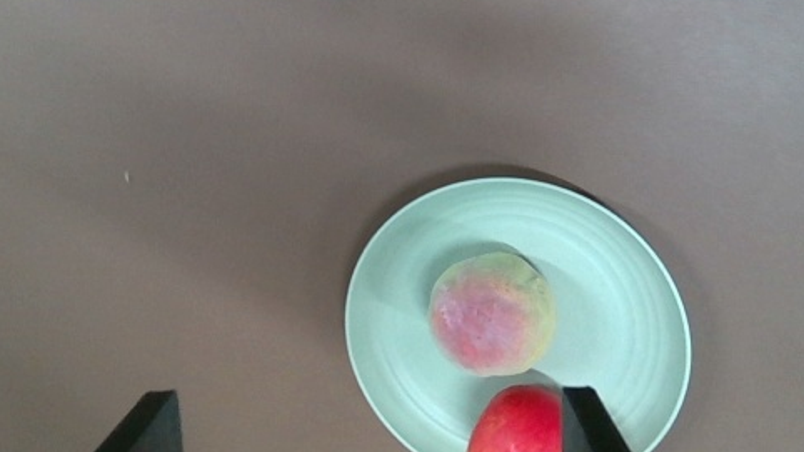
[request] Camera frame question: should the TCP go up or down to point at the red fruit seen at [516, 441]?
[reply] Down in the wrist-cam view.
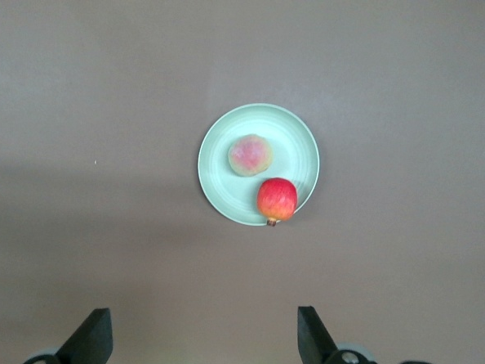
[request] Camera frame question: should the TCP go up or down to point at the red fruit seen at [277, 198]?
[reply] Up in the wrist-cam view.
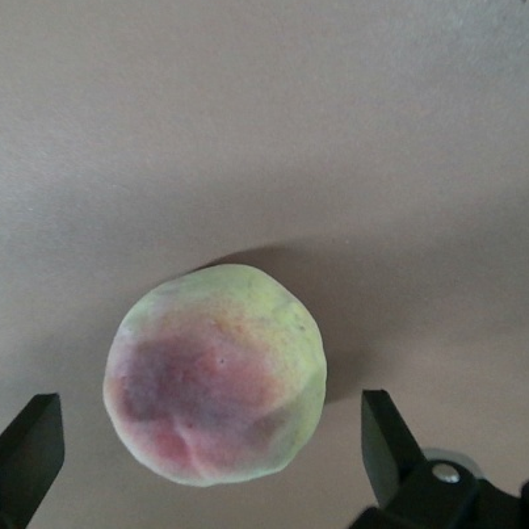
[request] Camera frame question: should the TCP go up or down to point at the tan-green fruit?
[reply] Up in the wrist-cam view.
